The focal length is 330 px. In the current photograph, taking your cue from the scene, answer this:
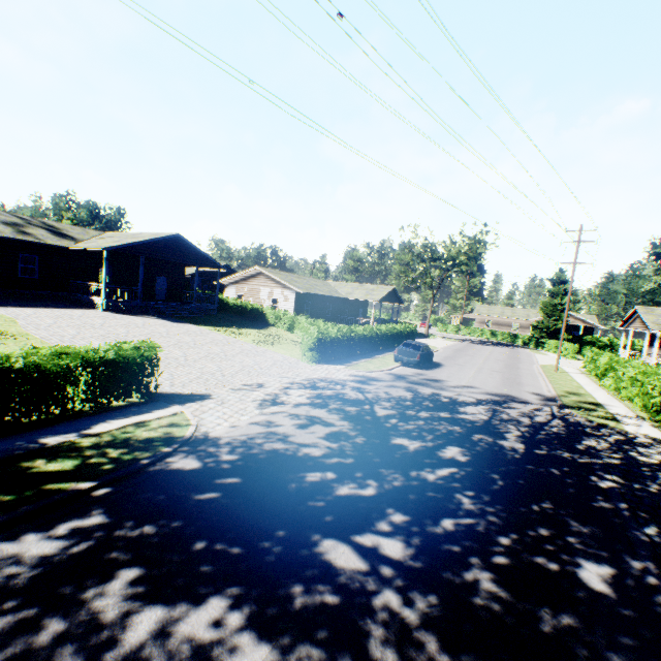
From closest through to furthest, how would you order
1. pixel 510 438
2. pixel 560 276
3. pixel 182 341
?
pixel 510 438 → pixel 182 341 → pixel 560 276

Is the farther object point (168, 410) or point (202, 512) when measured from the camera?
point (168, 410)

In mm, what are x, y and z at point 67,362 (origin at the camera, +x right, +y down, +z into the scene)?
(-6791, 814, 8539)

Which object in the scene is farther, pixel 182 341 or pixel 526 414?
pixel 182 341

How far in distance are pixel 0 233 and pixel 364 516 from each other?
27.7m

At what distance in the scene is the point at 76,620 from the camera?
12.3 feet

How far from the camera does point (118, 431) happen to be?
8.20m

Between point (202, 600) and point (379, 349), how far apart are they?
26.3 m

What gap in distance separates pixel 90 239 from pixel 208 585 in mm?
31982

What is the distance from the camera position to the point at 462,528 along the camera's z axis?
20.0ft

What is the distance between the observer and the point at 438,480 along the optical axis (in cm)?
771

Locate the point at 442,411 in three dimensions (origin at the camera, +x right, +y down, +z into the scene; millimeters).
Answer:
(4471, 3235, 13188)

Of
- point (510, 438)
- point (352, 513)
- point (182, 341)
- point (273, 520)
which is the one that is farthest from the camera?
point (182, 341)

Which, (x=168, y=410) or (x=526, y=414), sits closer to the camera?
(x=168, y=410)

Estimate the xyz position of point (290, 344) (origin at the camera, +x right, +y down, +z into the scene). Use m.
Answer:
(-2.91, 1.02, 24.20)

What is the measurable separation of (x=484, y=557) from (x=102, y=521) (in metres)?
6.22

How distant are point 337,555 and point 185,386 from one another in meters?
9.37

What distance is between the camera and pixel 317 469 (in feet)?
24.9

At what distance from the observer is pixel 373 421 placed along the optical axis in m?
11.1

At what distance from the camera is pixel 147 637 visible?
3.63 m

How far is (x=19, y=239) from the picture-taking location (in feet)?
70.5

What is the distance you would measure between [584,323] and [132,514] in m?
70.4

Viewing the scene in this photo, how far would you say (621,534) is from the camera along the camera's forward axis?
640cm
